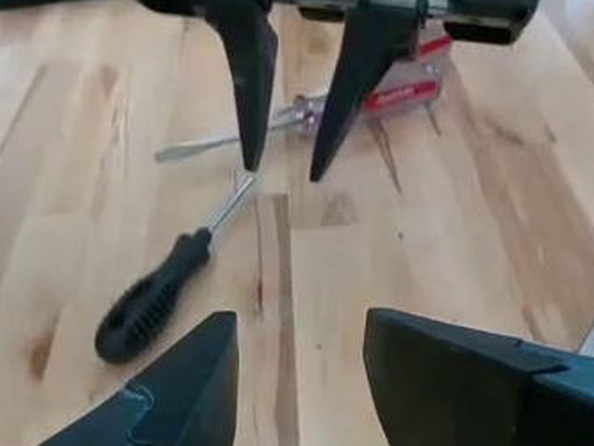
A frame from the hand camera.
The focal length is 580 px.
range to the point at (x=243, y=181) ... 386 millimeters
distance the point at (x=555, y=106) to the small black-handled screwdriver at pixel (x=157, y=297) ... 303 millimeters
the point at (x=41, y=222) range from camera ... 371 millimeters
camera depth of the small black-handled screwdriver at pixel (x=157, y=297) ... 297 millimeters
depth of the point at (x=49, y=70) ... 506 millimeters
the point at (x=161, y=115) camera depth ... 444 millimeters
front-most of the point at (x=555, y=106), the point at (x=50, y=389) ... The point at (x=50, y=389)
